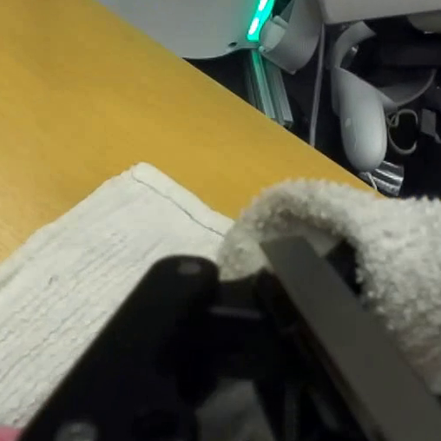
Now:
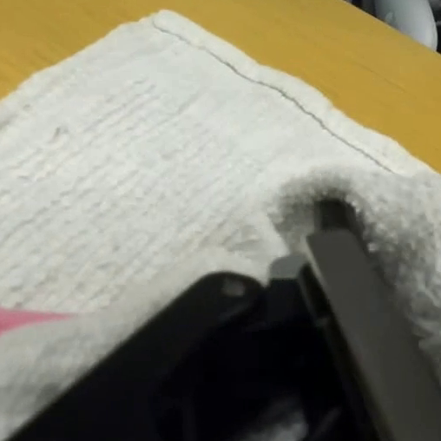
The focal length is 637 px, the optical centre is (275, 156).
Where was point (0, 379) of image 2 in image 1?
out of view
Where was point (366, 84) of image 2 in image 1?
hidden
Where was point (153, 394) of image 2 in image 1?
on the gripper
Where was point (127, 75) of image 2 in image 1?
[107, 227]
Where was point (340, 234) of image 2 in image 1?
on the gripper
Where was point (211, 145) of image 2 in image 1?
hidden
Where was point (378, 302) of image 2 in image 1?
on the gripper
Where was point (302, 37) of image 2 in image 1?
[252, 179]
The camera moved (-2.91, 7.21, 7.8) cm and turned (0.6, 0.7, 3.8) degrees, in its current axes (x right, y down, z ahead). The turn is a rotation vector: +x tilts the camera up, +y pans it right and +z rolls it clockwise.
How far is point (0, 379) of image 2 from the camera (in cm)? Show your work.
In image 1: out of view, so can't triangulate
Estimated depth ≈ 12.9 cm
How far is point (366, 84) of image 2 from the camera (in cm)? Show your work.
In image 1: hidden, so can't triangulate
Estimated depth ≈ 28.0 cm
